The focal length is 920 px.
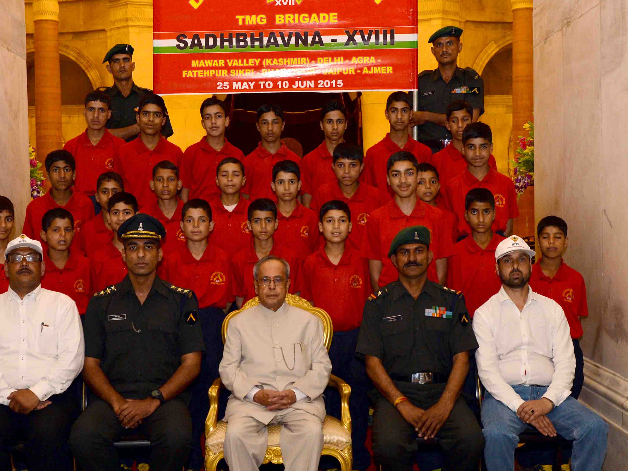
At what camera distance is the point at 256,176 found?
6.77 metres

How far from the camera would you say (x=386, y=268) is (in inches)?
231

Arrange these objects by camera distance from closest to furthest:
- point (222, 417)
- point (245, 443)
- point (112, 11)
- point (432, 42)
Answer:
point (245, 443)
point (222, 417)
point (432, 42)
point (112, 11)

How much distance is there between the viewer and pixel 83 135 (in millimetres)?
7226

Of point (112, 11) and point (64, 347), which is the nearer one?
point (64, 347)

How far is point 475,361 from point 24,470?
283cm

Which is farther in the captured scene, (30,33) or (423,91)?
(30,33)

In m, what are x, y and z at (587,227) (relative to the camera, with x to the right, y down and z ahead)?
(1.70, -0.05, 5.89)

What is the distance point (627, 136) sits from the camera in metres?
5.20

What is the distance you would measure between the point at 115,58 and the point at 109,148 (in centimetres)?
82

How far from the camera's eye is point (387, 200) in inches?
261

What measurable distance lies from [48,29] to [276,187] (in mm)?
9769

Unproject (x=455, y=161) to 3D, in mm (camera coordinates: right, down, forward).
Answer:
(1054, -550, 6992)

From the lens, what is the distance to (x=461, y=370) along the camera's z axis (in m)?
4.96

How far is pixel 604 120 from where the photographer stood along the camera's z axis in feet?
18.3

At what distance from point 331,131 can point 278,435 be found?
271 centimetres

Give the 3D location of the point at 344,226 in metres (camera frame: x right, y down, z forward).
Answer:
(0.18, -0.06, 5.51)

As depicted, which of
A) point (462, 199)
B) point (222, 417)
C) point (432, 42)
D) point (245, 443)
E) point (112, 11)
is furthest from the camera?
point (112, 11)

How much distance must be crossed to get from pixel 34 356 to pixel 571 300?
10.3 ft

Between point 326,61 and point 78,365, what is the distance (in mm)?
3335

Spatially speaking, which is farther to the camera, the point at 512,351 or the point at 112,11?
the point at 112,11

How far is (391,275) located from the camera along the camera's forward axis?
5793 millimetres

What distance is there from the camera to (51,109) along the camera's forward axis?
48.1ft
